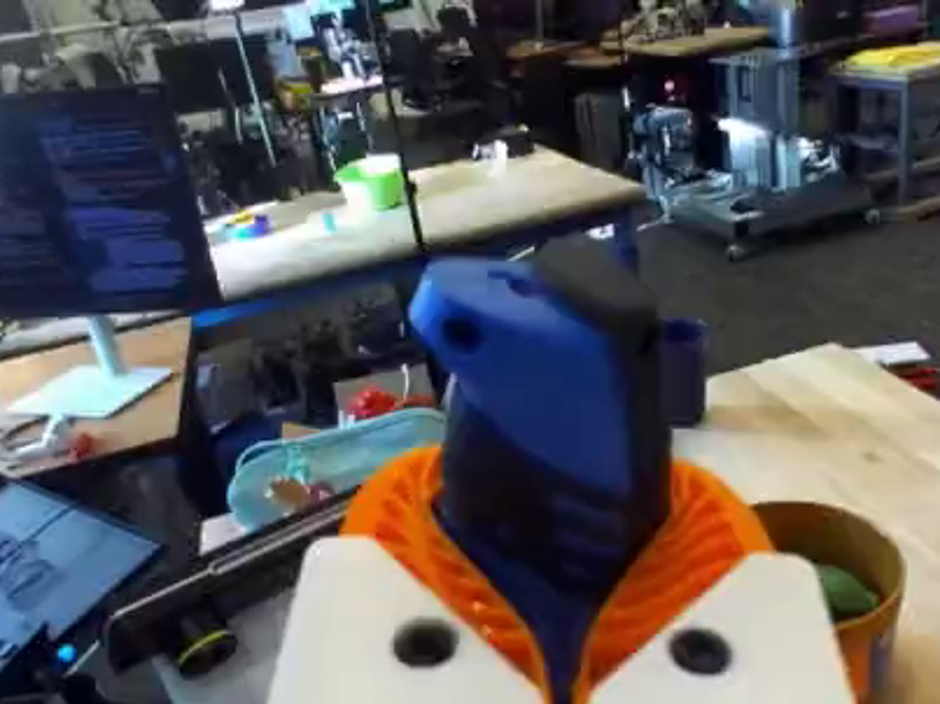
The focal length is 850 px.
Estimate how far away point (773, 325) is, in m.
2.989
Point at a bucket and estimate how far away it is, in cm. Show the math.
Location: (372, 185)
Endpoints: (341, 190), (401, 178)
Apparent span = √((401 - 341)² + (190 - 178)²) = 61 px
True span ≈ 17.1 cm
Distance = focal length × true span / apparent span = 850 × 17.1 / 61 = 238.3 cm
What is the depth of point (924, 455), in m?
0.822
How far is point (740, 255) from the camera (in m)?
3.595
